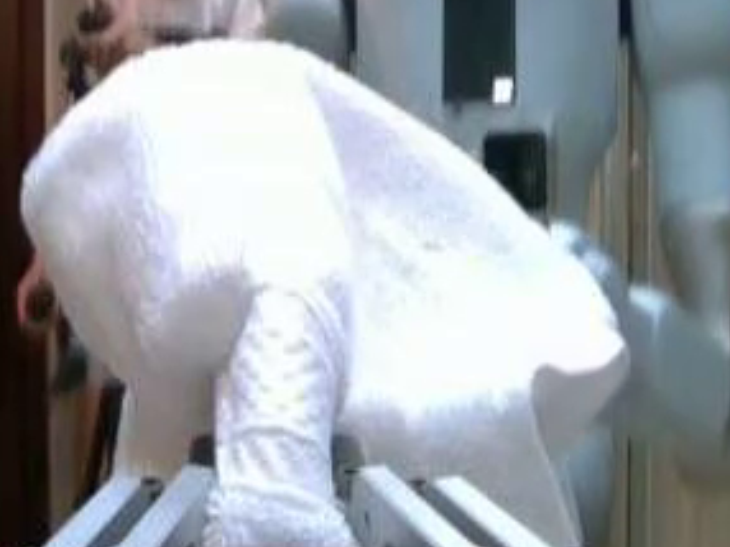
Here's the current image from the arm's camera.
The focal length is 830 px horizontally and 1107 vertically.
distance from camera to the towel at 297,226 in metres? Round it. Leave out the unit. 0.20
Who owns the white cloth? Can't tell from the photo.
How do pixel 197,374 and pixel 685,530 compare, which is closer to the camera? pixel 197,374
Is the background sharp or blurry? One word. Blurry
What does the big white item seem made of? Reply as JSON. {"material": "fabric"}
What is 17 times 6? 17 times 6 is 102.
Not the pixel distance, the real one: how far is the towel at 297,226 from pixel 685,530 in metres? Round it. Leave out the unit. 2.59
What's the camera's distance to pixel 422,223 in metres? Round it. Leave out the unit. 0.24
